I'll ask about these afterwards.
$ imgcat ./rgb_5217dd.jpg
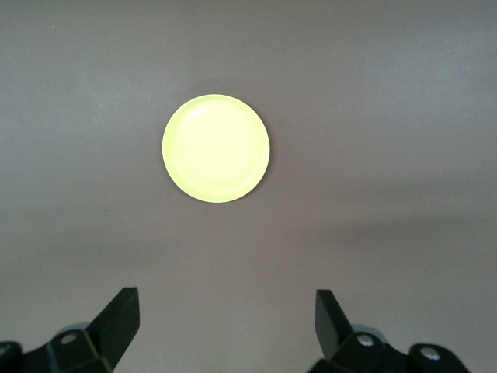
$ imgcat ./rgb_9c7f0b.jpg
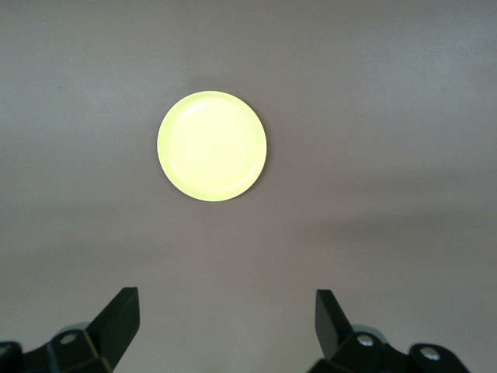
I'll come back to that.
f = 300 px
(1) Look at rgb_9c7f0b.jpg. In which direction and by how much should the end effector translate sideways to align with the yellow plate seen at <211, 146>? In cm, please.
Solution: left: 5.3 cm
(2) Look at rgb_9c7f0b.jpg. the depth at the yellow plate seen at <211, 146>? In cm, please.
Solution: about 51.9 cm
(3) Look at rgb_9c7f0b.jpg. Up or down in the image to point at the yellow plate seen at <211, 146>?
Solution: up
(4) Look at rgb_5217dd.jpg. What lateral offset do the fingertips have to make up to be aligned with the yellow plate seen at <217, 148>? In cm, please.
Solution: left: 4.4 cm
